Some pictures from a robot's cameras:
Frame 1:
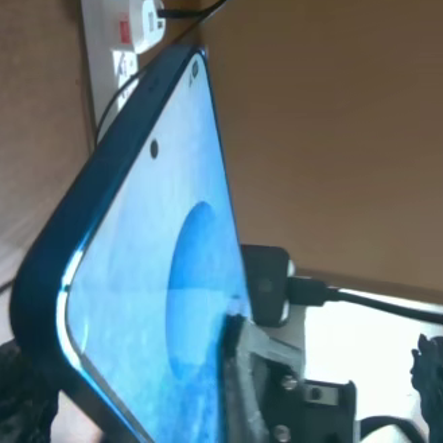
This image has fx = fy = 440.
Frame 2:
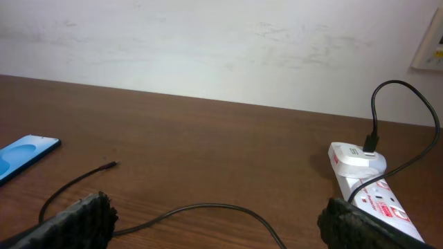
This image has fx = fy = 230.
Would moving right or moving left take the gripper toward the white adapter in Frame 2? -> Right.
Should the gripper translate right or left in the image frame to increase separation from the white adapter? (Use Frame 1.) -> Right.
